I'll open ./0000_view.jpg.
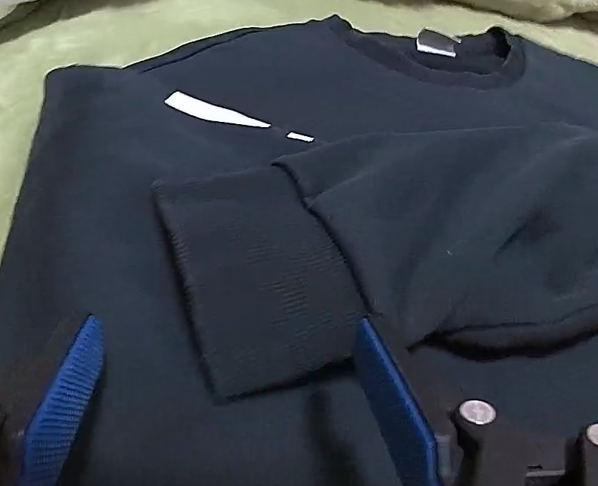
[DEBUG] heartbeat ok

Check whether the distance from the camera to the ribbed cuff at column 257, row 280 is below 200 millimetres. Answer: yes
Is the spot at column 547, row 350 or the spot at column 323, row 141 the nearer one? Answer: spot at column 547, row 350
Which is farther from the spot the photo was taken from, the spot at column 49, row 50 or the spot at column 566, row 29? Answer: spot at column 566, row 29
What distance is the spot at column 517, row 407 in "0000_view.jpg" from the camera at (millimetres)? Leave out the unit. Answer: 159
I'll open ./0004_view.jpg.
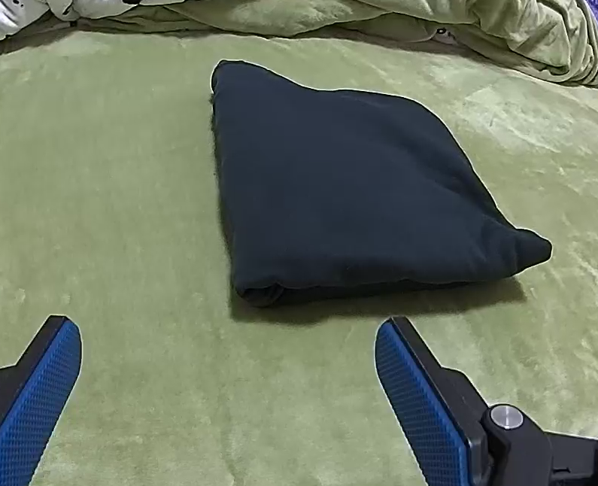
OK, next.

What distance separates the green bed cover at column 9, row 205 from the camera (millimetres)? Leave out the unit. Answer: 389
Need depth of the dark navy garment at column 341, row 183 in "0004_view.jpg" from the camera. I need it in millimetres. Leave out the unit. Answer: 401
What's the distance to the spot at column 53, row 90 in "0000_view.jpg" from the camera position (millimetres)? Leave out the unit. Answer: 222
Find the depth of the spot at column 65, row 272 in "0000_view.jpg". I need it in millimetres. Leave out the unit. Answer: 156
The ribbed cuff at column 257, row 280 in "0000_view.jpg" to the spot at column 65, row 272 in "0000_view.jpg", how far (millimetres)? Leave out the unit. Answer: 72
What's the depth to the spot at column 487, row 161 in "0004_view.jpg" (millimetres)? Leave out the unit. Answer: 572
